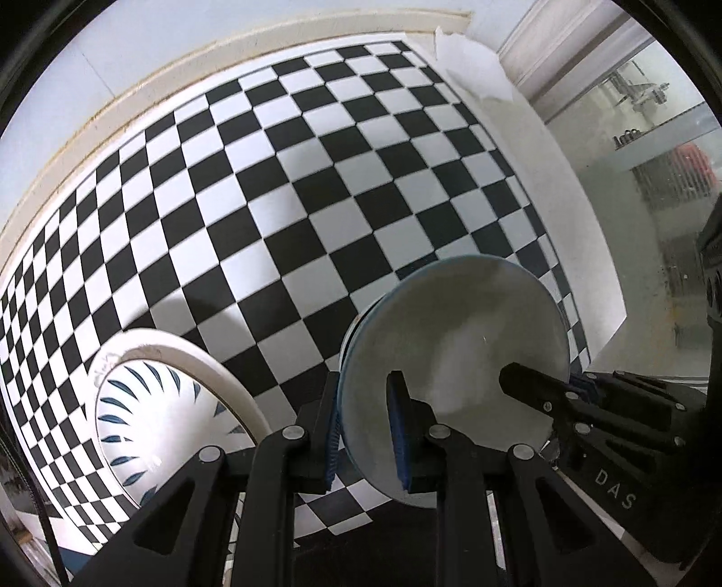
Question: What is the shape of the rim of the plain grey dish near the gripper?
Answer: The rim of the plain grey dish is round.

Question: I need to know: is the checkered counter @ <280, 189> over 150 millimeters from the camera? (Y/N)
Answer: Y

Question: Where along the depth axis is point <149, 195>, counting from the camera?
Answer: 201 millimeters

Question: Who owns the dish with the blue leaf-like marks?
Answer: The photo does not show who owns that dish, so I cannot tell.

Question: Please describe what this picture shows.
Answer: The picture shows a black robotic gripper at a plain grey dish above a black and white checkered surface, with a white dish bearing blue leaf-like marks to the left.

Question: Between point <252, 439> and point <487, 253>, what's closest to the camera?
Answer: Point <252, 439>

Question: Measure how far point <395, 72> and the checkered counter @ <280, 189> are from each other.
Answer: 218 millimeters

